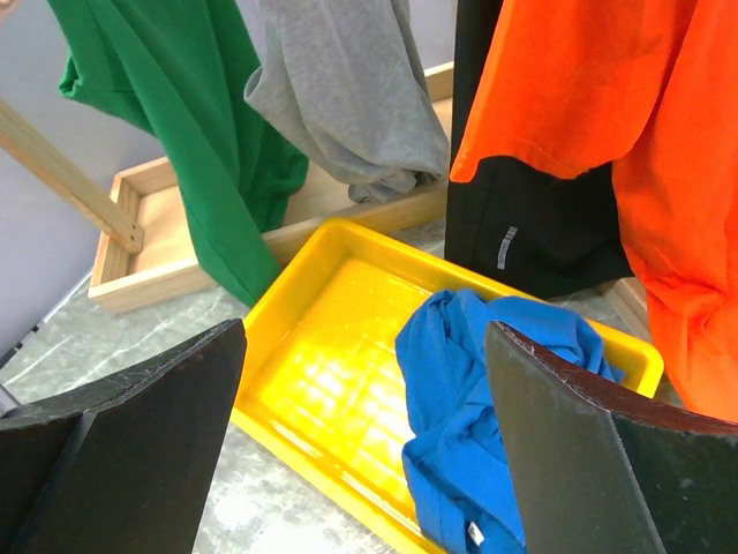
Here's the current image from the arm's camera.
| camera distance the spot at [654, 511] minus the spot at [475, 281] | -39.0 centimetres |
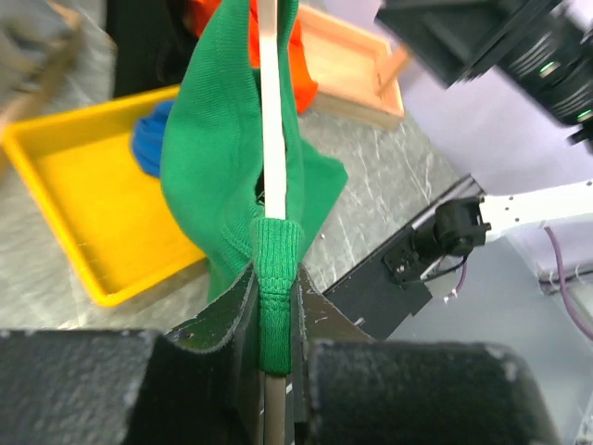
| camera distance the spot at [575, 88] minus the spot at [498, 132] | -47.7 centimetres |
